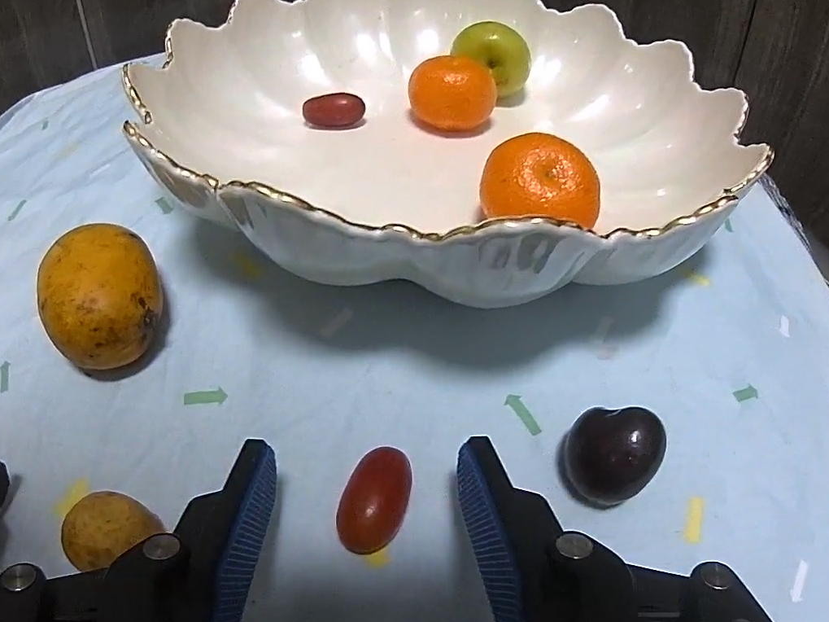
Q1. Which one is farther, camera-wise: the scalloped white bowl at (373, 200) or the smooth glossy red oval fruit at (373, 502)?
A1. scalloped white bowl

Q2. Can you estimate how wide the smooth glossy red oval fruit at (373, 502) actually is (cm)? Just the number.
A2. 1.7

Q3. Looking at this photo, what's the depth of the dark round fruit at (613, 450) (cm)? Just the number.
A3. 11.6

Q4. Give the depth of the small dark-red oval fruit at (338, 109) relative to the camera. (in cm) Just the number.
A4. 24.2

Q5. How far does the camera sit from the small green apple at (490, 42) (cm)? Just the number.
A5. 24.3

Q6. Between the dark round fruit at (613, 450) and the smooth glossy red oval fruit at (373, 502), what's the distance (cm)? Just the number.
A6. 6.4

